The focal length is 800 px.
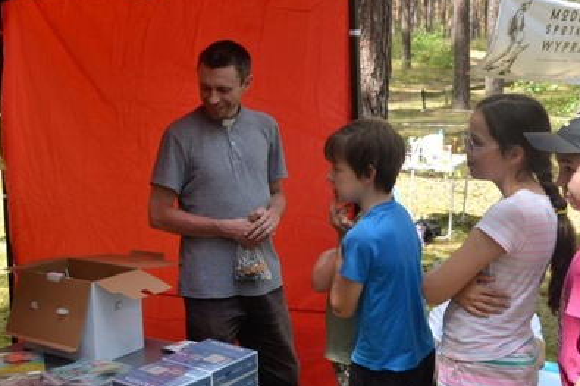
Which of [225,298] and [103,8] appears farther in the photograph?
[103,8]

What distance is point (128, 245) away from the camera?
448cm

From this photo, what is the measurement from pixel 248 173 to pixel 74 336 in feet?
3.27

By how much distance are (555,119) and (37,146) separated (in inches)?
491

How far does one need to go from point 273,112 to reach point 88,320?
163 centimetres

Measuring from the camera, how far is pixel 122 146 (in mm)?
4390

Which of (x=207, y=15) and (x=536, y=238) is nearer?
(x=536, y=238)

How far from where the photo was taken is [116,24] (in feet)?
14.2

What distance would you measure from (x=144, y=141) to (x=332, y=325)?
1905 mm

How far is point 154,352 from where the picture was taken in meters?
2.96

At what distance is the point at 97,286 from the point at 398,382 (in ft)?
3.62

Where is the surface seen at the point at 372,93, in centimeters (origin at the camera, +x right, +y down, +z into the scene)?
(54, -65, 532)

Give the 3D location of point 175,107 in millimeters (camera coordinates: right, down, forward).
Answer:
(-601, -443, 4272)

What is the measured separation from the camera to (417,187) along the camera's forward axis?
1069 centimetres

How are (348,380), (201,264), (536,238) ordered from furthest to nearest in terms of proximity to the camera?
(201,264)
(348,380)
(536,238)

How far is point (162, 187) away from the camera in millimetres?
3234

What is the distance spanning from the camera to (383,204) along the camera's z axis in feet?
7.93

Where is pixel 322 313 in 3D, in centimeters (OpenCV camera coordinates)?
(17, 62, 410)

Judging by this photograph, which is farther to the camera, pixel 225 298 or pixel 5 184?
pixel 5 184

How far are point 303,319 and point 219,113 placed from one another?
1369 mm

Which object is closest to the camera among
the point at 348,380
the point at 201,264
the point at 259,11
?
the point at 348,380

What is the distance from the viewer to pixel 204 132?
3.27 metres

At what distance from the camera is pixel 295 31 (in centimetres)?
397
